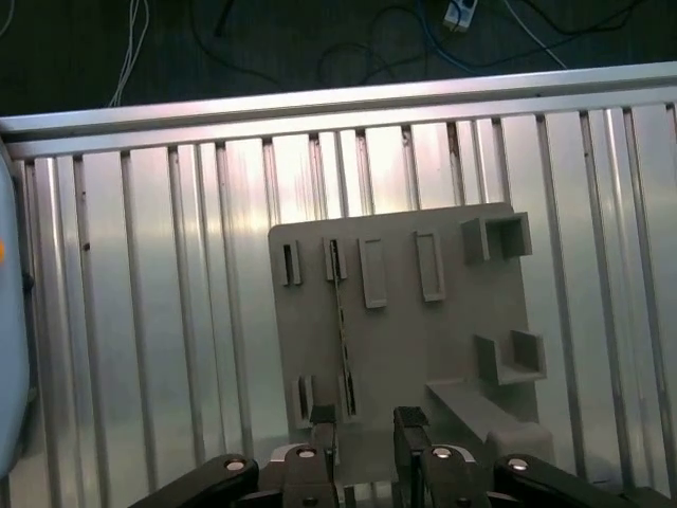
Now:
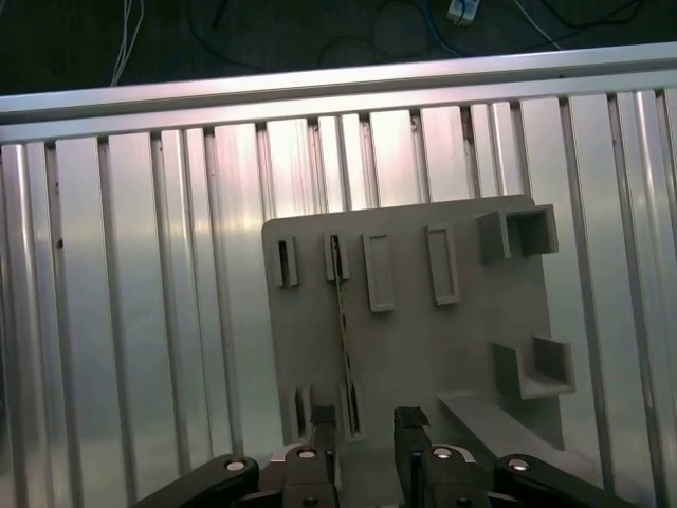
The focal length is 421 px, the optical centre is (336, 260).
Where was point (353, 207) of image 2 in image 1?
[350, 214]
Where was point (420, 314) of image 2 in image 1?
[410, 310]
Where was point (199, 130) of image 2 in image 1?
[211, 144]
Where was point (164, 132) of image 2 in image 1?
[180, 146]
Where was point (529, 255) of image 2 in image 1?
[508, 257]
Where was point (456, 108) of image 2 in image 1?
[443, 124]
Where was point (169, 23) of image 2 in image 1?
[174, 31]
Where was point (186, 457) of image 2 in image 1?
[200, 441]
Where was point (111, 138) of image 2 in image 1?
[133, 151]
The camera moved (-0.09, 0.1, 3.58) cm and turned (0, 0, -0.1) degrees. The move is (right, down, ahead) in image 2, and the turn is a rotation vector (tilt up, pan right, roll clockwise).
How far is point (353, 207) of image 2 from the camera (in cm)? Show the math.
Match in image 1: (350, 214)
Lens distortion: small
Without the rotation = (350, 214) rotated by (0, 0, 0.1) degrees = (350, 214)
Disparity in y = 214 - 207 = 7 px, too small to triangulate
Estimated depth ≈ 31.7 cm
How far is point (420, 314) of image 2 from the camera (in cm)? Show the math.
Match in image 1: (410, 310)
Lens distortion: small
Without the rotation = (410, 310) rotated by (0, 0, 0.1) degrees = (410, 310)
Disparity in x = 410 - 420 = -10 px
Pixels from centre = 410 - 336 = 74 px
Depth = (focal length * move right - pixels from centre * move ahead) / disparity = (421 * (-0.09) - 74 * 3.58) / (-10) = (-37.89 - 264.92) / (-10) = -302.81 / (-10) = 30.3 cm
